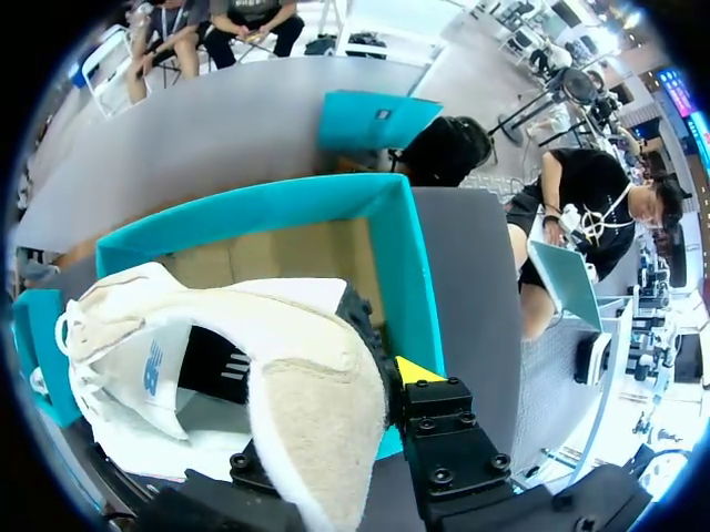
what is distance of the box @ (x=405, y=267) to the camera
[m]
roughly 0.257 m
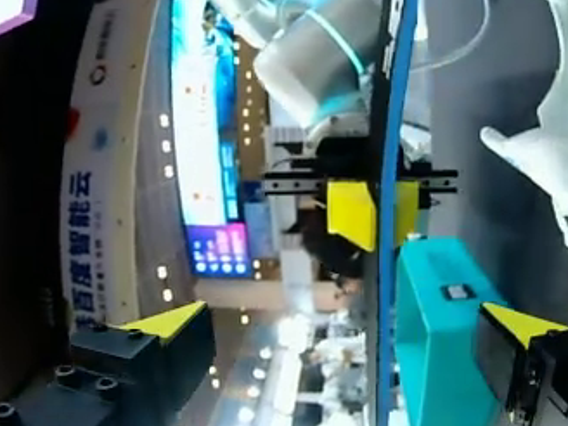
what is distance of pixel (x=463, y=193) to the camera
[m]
roughly 0.708 m
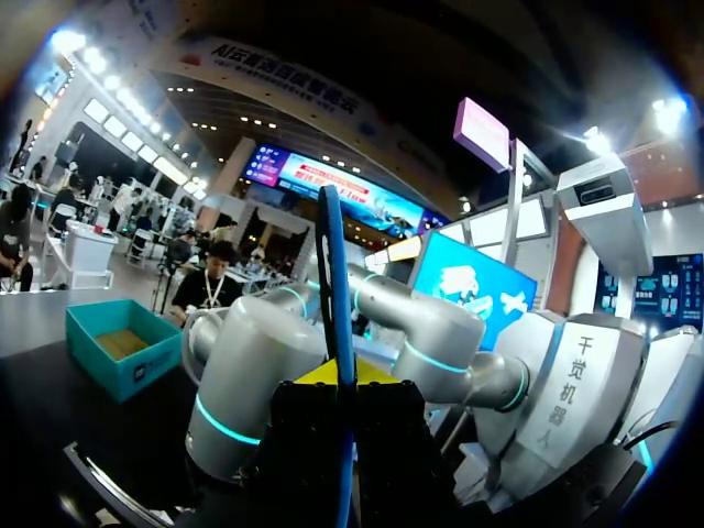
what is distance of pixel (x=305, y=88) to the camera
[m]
roughly 4.155 m
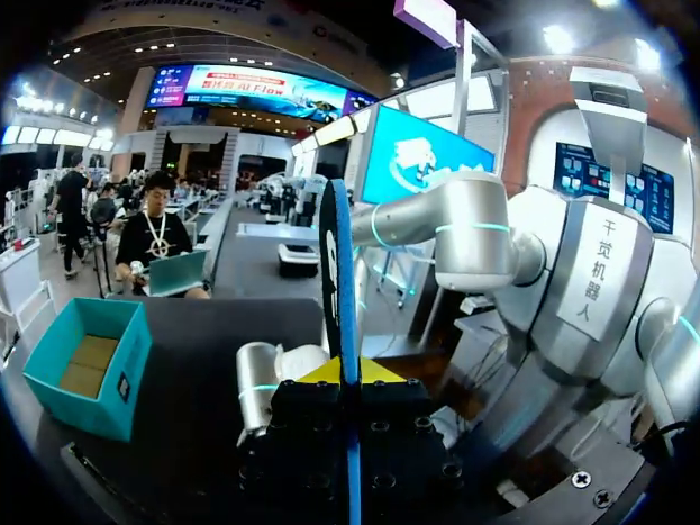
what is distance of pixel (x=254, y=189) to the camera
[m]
roughly 6.059 m
